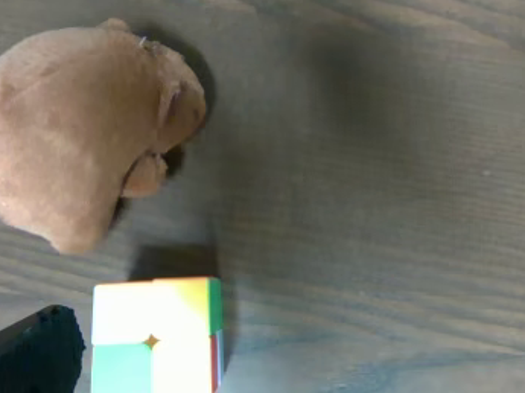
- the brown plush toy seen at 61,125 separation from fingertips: 5.8 inches
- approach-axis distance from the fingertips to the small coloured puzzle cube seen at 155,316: 3.4 inches
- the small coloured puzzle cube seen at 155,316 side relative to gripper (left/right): left
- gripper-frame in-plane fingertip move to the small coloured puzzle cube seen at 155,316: 2.5 inches to the left / 3.1 inches down
